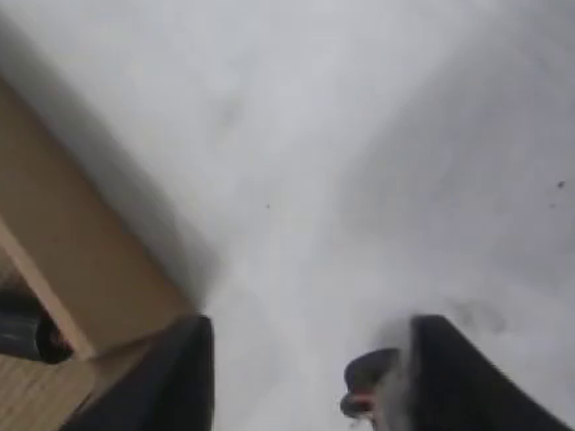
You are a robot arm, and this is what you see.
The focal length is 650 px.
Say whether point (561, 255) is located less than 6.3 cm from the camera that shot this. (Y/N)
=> N.
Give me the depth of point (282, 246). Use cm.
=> Approximately 18.5 cm.
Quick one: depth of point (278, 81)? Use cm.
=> Approximately 18.1 cm.
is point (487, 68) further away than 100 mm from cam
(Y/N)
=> Y.
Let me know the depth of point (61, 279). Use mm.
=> Approximately 170 mm.
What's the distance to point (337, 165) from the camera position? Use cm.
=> Approximately 17.5 cm.
